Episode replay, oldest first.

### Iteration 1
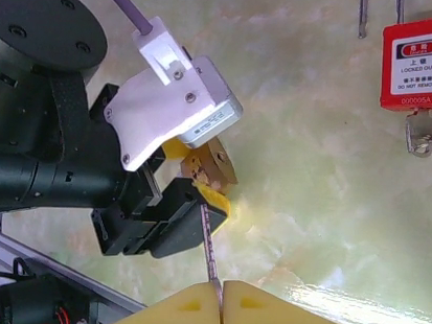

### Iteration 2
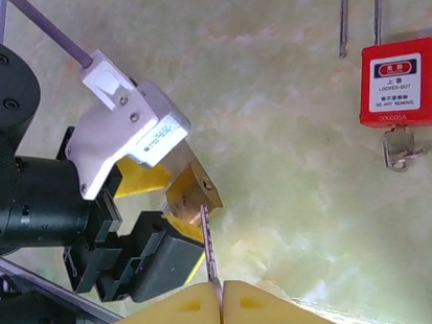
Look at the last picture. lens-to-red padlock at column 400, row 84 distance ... 9 in
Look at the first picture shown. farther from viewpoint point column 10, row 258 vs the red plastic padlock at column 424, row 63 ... point column 10, row 258
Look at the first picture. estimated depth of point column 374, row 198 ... 10 in
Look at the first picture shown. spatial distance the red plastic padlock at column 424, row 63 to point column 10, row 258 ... 26 in
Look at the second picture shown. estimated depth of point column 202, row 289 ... 3 in
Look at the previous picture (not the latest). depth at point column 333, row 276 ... 10 in
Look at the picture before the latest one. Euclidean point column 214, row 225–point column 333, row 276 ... 3 in
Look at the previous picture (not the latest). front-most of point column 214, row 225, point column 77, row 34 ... point column 77, row 34
